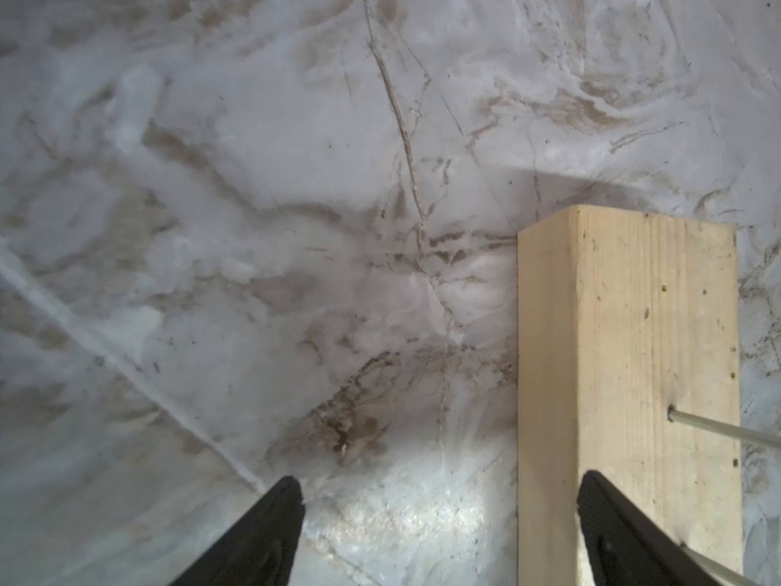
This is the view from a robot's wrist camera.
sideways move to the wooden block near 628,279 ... right: 7 cm
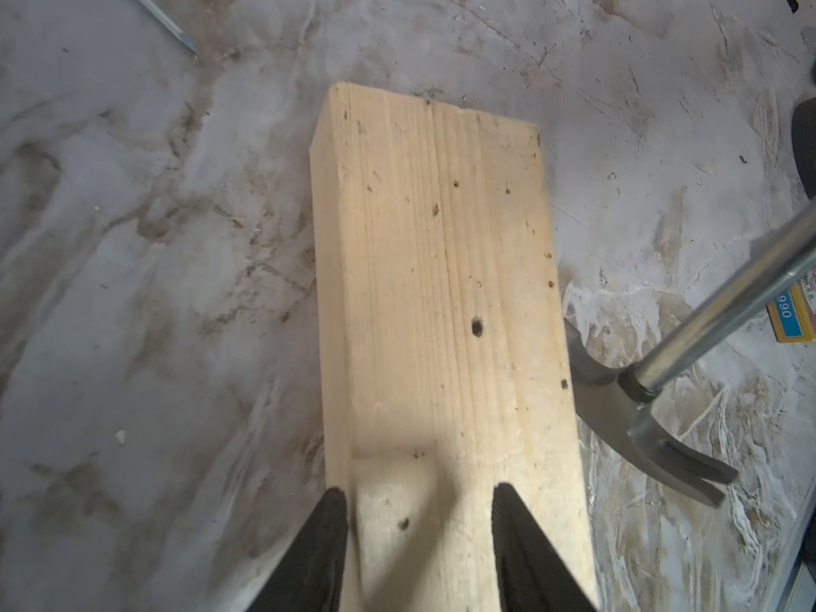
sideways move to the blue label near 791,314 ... right: 25 cm
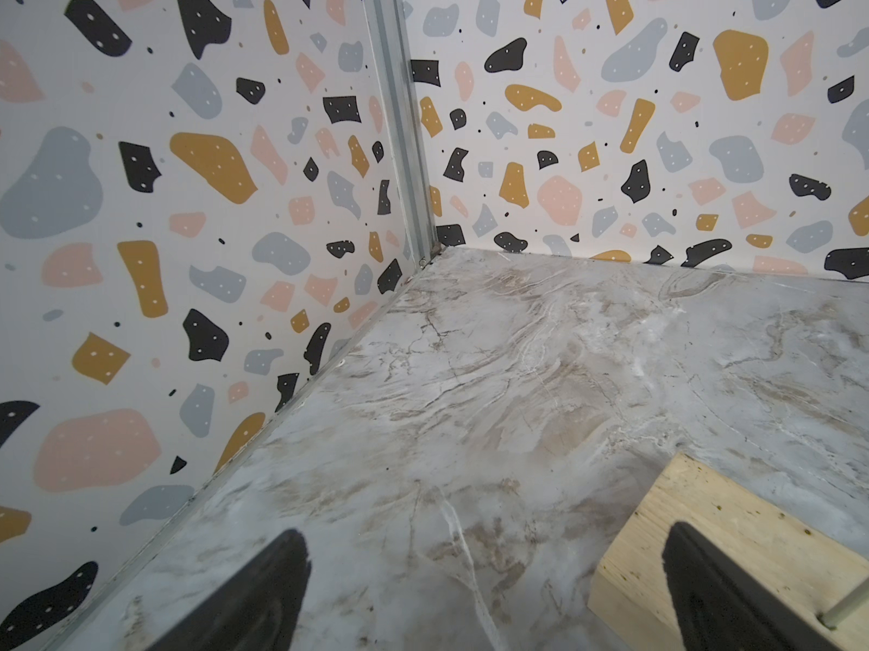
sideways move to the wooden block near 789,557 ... right: 13 cm
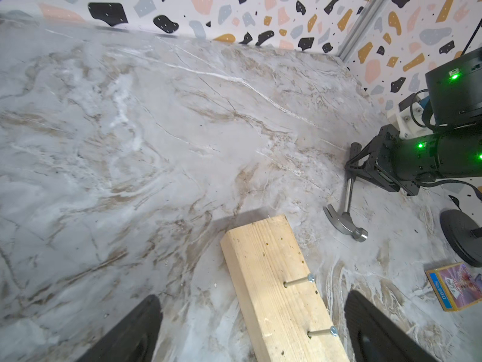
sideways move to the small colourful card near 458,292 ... right: 34 cm
